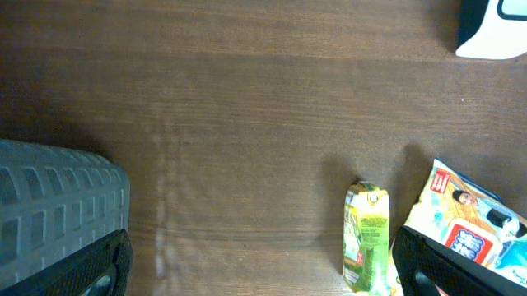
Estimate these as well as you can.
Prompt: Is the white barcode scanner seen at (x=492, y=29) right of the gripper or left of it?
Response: Right.

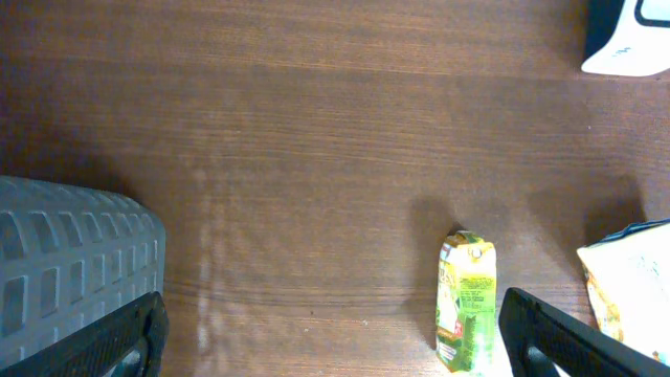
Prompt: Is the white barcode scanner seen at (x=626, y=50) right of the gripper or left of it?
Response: Right.

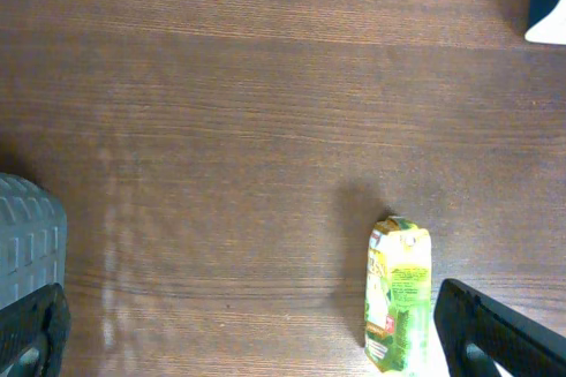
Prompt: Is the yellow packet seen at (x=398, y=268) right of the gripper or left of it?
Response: Right.

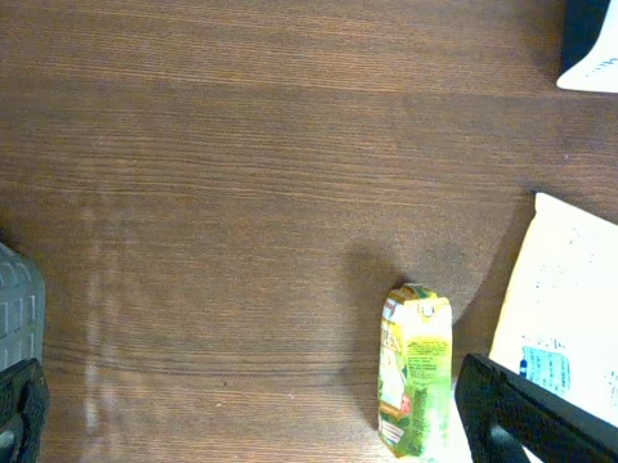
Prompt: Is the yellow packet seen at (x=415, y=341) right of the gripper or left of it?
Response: Right.

